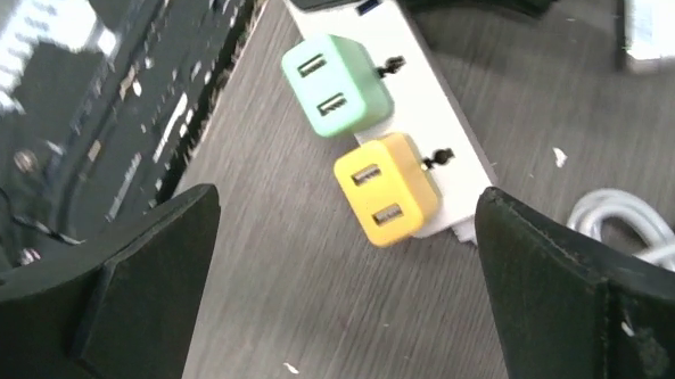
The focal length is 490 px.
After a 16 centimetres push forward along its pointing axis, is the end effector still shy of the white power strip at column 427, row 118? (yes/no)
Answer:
No
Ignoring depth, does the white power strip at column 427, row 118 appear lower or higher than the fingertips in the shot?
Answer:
Higher
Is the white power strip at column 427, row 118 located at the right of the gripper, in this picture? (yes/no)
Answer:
Yes
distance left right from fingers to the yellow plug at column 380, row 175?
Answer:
14 millimetres to the right
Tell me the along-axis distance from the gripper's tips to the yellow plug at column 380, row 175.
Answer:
Approximately 31 millimetres
